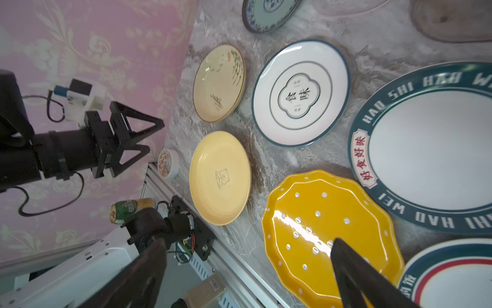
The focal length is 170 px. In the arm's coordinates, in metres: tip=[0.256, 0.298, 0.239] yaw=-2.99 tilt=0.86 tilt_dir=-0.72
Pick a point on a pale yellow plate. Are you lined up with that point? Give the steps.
Pale yellow plate: pixel (219, 168)
Going straight down, the gripper lands at: (331, 204)
Gap right in the image ~ -0.255 m
Gap up in the image ~ 0.061 m
Image right, in the arm's axes = (cos(yaw), sin(yaw)) = (cos(-2.99), sin(-2.99)) = (-0.989, -0.151)
Image up, in the arm's axes = (-sin(yaw), cos(yaw)) = (0.151, -0.989)
Move = gap right * image right + gap up * image up = -0.255 * (-0.989, -0.151) + 0.061 * (0.151, -0.989) = (0.261, -0.022) m
Goal = tip + move = (0.256, 0.298) + (0.261, -0.022) = (0.517, 0.276) m
Length of the move = sqrt(0.261**2 + (-0.022)**2) = 0.262 m
Lined up (within 0.02 m)? 0.262 >= 0.02, so no
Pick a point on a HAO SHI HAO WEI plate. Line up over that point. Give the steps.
HAO SHI HAO WEI plate: pixel (421, 144)
Going straight down, the gripper lands at: (331, 204)
Gap right in the image ~ 0.108 m
Gap up in the image ~ 0.077 m
Image right, in the arm's axes = (cos(yaw), sin(yaw)) = (cos(-2.99), sin(-2.99)) = (-0.989, -0.151)
Image up, in the arm's axes = (-sin(yaw), cos(yaw)) = (0.151, -0.989)
Move = gap right * image right + gap up * image up = 0.108 * (-0.989, -0.151) + 0.077 * (0.151, -0.989) = (-0.095, -0.092) m
Goal = tip + move = (0.256, 0.298) + (-0.095, -0.092) = (0.161, 0.206) m
Length of the move = sqrt((-0.095)**2 + (-0.092)**2) = 0.132 m
Lined up before the move (within 0.02 m)? 0.132 >= 0.02, so no
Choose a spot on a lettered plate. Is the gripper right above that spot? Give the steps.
Lettered plate: pixel (446, 276)
Going straight down, the gripper lands at: (331, 204)
Gap right in the image ~ 0.115 m
Gap up in the image ~ -0.067 m
Image right, in the arm's axes = (cos(yaw), sin(yaw)) = (cos(-2.99), sin(-2.99)) = (-0.989, -0.151)
Image up, in the arm's axes = (-sin(yaw), cos(yaw)) = (0.151, -0.989)
Move = gap right * image right + gap up * image up = 0.115 * (-0.989, -0.151) + (-0.067) * (0.151, -0.989) = (-0.124, 0.049) m
Goal = tip + move = (0.256, 0.298) + (-0.124, 0.049) = (0.132, 0.347) m
Length of the move = sqrt((-0.124)**2 + 0.049**2) = 0.133 m
Lined up (within 0.02 m)? 0.133 >= 0.02, so no
